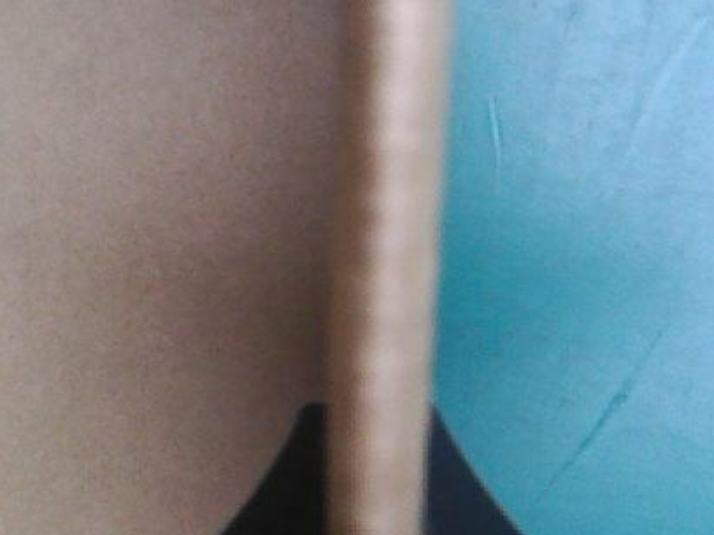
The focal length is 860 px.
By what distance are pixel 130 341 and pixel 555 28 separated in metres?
0.094

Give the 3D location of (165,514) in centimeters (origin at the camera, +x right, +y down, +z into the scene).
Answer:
(-3.7, 4.8, 16.9)

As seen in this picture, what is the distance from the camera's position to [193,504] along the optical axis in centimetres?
16.9

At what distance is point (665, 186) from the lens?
0.487 feet

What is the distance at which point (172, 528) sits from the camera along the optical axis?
6.69 inches

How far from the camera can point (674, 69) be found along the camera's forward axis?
0.143m

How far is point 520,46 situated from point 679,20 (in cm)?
2.6

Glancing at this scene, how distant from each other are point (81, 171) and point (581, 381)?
9.7cm

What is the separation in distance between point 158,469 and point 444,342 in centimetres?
6.0

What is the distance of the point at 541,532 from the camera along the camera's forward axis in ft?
0.545

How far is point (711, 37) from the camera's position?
0.465 feet

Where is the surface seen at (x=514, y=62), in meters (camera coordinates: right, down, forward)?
(0.027, -0.035, 0.145)

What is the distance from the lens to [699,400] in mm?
158

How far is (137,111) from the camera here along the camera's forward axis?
151 mm
